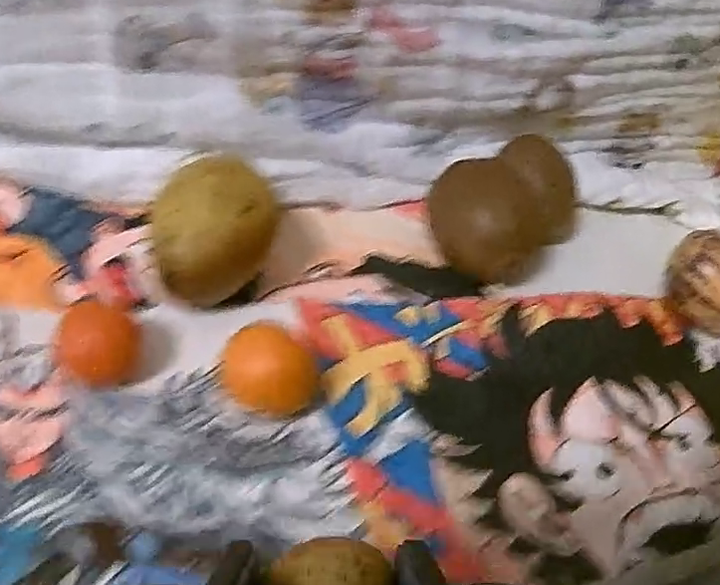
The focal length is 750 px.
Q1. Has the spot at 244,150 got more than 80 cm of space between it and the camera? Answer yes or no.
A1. no

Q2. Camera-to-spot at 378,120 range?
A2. approximately 38.1 cm

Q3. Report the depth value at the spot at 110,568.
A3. approximately 19.3 cm

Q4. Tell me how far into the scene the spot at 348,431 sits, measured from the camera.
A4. approximately 26.5 cm

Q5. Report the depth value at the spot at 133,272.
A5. approximately 31.9 cm

